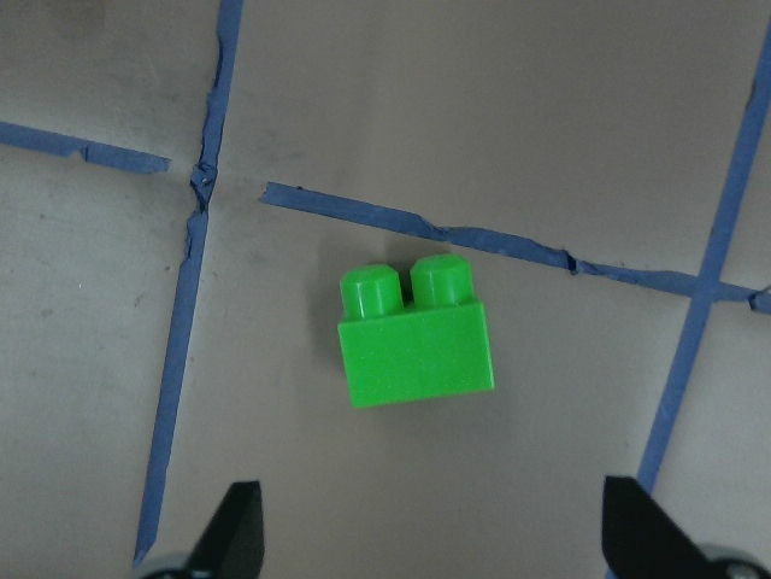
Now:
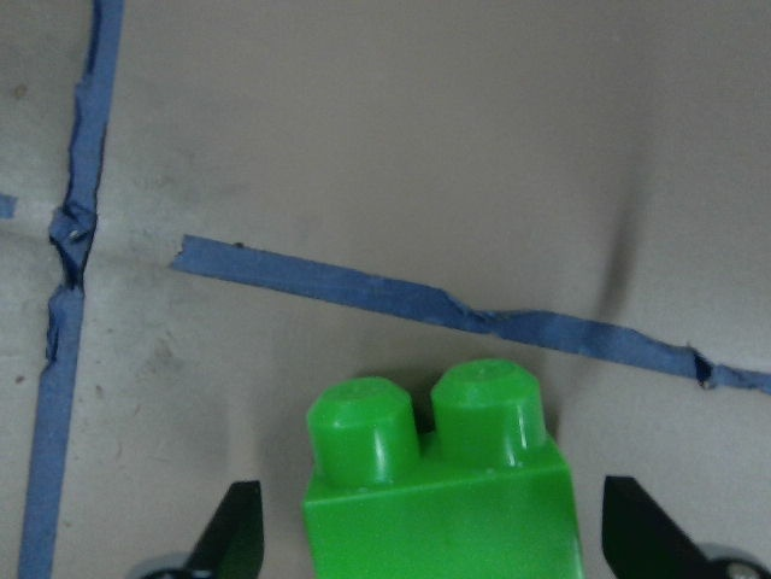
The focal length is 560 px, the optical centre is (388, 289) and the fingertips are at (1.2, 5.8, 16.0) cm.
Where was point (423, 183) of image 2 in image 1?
[407, 152]
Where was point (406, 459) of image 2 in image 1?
[395, 304]
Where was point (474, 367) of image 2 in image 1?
[435, 257]
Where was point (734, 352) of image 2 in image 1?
[590, 253]
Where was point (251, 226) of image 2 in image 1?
[306, 176]
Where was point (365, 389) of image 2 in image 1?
[372, 268]
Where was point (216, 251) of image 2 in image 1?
[286, 191]
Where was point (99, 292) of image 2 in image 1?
[217, 215]
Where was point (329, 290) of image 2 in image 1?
[352, 214]
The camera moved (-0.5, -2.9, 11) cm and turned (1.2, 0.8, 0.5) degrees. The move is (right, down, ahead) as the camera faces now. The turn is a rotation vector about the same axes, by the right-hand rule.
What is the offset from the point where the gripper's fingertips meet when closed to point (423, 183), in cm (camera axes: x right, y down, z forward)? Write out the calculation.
Same point in image 1: (407, 152)
Lens distortion: small
Without the rotation = (407, 152) rotated by (-1.2, -0.8, -0.5) degrees = (398, 164)
Parallax in x = 398 − 423 = -25 px
Pixels from centre = 398 − 388 = 10 px
Depth = (focal length × move right − pixels from centre × move ahead) / parallax = (560 × (-0.5) − 10 × 11) / (-25) = (-280 − 110) / (-25) = -390 / (-25) = 15.6 cm
Right of the camera = (x − centre x) × depth / focal length = (423 − 388) × 15.6 / 560 = 1.0 cm
Down from the camera = (y − centre y) × depth / focal length = (183 − 289) × 15.6 / 560 = -3.0 cm
Offset = (right, down, depth) − fingertips = (1.0, -3.0, 15.6) − (1.2, 5.8, 16.0) = (-0.2, -8.8, -0.4) cm
Between the fingers? no
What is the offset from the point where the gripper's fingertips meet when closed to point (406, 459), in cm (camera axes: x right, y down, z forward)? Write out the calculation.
Same point in image 1: (395, 304)
Lens distortion: small
Without the rotation = (395, 304) rotated by (-1.2, -0.8, -0.5) degrees = (387, 316)
Parallax in y = 316 − 459 = -143 px
Pixels from centre = 316 − 289 = 27 px
Depth = (focal length × move down − pixels from centre × move ahead) / parallax = (560 × (-2.9) − 27 × 11) / (-143) = (-1624 − 297) / (-143) = -1921 / (-143) = 13.4 cm
Right of the camera = (x − centre x) × depth / focal length = (406 − 388) × 13.4 / 560 = 0.4 cm
Down from the camera = (y − centre y) × depth / focal length = (459 − 289) × 13.4 / 560 = 4.1 cm
Offset = (right, down, depth) − fingertips = (0.4, 4.1, 13.4) − (1.2, 5.8, 16.0) = (-0.8, -1.7, -2.6) cm
Between the fingers? no
